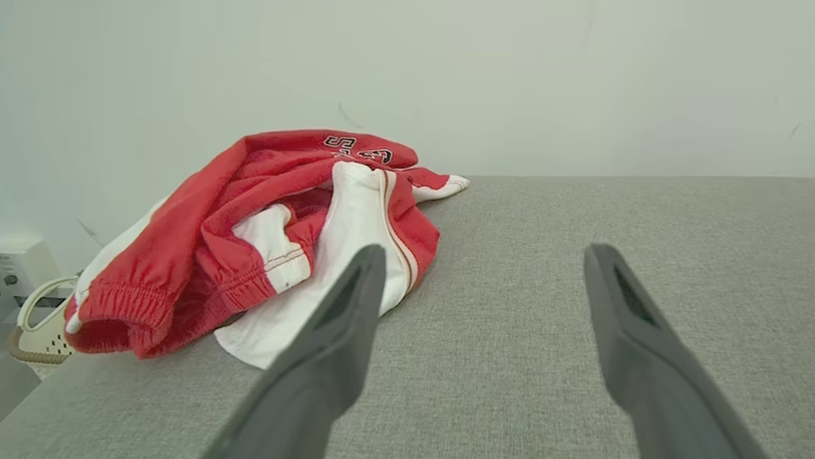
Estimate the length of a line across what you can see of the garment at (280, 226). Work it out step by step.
Actual size ≈ 28.1 cm
Edges: (80, 276), (467, 180)
Size in pixels = √((467 − 80)² + (276 − 180)²) = 399 px
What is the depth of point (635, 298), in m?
0.089
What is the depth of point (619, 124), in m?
0.611
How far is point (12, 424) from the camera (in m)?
0.254
